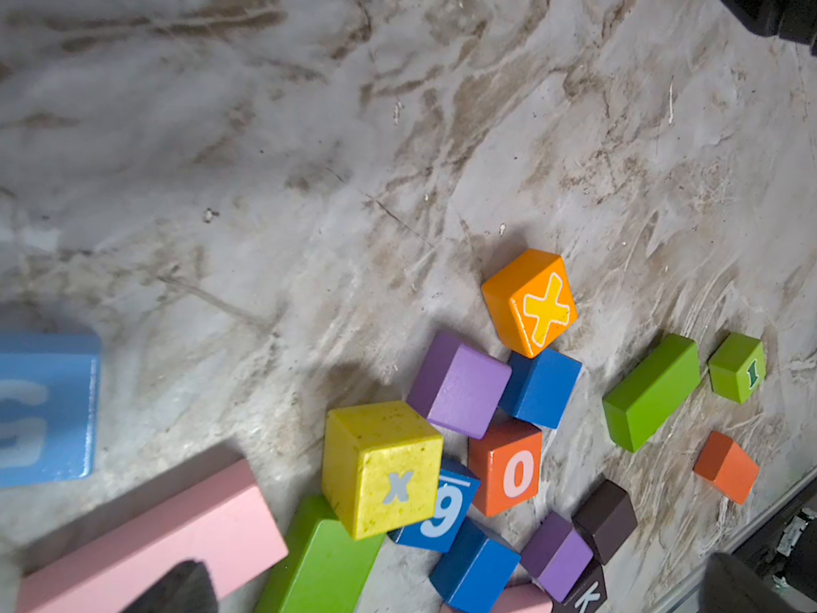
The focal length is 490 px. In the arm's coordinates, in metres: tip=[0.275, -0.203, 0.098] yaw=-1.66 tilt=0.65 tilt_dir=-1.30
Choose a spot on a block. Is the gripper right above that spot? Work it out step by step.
Block: at (7, 385)
Where the gripper would land: (304, 404)
Offset right in the picture: about -0.069 m
Offset up in the picture: about 0.029 m
Picture right, in the arm's axes = (cos(yaw), sin(yaw)) = (cos(-1.66), sin(-1.66)) = (-0.089, -0.996)
Picture up, in the arm's axes = (-sin(yaw), cos(yaw)) = (0.996, -0.089)
Move = offset right * picture right + offset up * picture up = -0.069 * (-0.089, -0.996) + 0.029 * (0.996, -0.089) = (0.035, 0.066) m
Goal = tip + move = (0.275, -0.203) + (0.035, 0.066) = (0.310, -0.137) m
Length of the move = sqrt(0.035^2 + 0.066^2) = 0.075 m
Lined up (within 0.02 m)? 0.075 >= 0.02, so no
